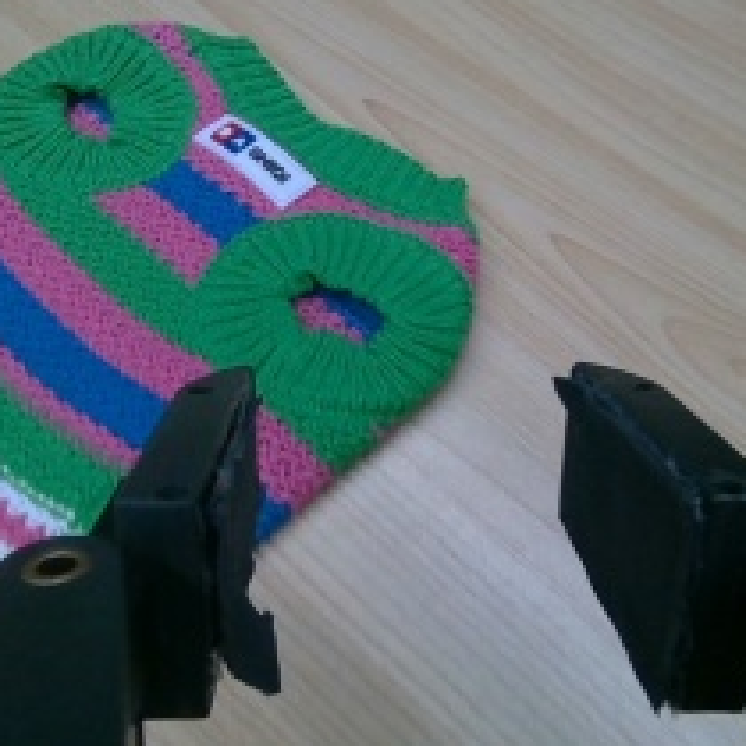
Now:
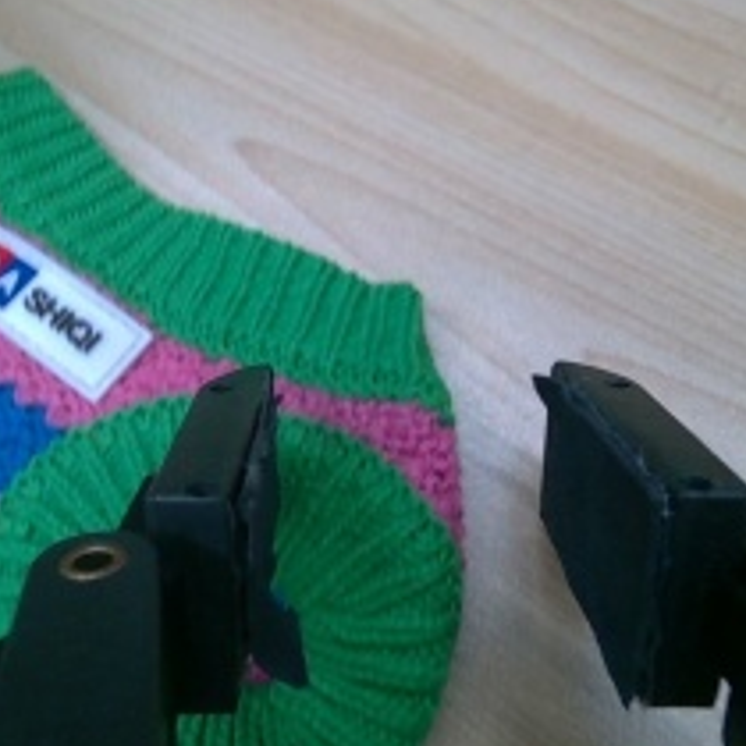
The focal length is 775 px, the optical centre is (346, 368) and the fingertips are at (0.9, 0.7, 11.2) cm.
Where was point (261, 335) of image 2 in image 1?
[377, 191]
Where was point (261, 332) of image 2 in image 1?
[377, 189]
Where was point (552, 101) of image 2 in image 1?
[552, 109]
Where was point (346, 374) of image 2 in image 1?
[424, 212]
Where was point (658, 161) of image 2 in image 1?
[607, 149]
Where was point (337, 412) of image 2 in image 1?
[415, 231]
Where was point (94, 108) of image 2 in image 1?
[280, 68]
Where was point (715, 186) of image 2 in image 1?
[637, 166]
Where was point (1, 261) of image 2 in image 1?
[234, 131]
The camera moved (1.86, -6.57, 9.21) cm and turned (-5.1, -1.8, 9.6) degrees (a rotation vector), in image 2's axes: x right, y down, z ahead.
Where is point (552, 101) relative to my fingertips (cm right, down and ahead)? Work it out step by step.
Same point in image 1: (552, 109)
Lens distortion: small
With the camera's turn undone = (552, 109) rotated by (5.1, 1.8, -9.6) degrees = (532, -7)
Disparity in y = -7 − 101 = -108 px
Pixels from centre = -7 − 368 = -375 px
Depth = (focal length × move down − pixels from centre × move ahead) / disparity = (775 × (-6.57) − (-375) × 9.21) / (-108) = (-5091.75 − (-3453.75)) / (-108) = -1638 / (-108) = 15.2 cm
Right of the camera = (x − centre x) × depth / focal length = (552 − 346) × 15.2 / 775 = 4.0 cm
Down from the camera = (y − centre y) × depth / focal length = (101 − 368) × 15.2 / 775 = -5.2 cm
From the fingertips = (right, down, depth) − fingertips = (4.0, -5.2, 15.2) − (0.9, 0.7, 11.2) = (3.1, -5.9, 4.0) cm
Would closing now pinch that exact spot? no
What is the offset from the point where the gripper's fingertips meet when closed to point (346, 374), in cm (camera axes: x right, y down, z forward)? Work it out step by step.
Same point in image 1: (424, 212)
Lens distortion: small
With the camera's turn undone = (424, 212) rotated by (5.1, 1.8, -9.6) degrees = (417, 125)
Disparity in y = 125 − 374 = -249 px
Pixels from centre = 125 − 368 = -243 px
Depth = (focal length × move down − pixels from centre × move ahead) / disparity = (775 × (-6.57) − (-243) × 9.21) / (-249) = (-5091.75 − (-2238.03)) / (-249) = -2853.72 / (-249) = 11.5 cm
Right of the camera = (x − centre x) × depth / focal length = (346 − 346) × 11.5 / 775 = 0.0 cm
Down from the camera = (y − centre y) × depth / focal length = (374 − 368) × 11.5 / 775 = 0.1 cm
From the fingertips = (right, down, depth) − fingertips = (0.0, 0.1, 11.5) − (0.9, 0.7, 11.2) = (-0.9, -0.6, 0.3) cm
Would closing now pinch that exact spot? yes
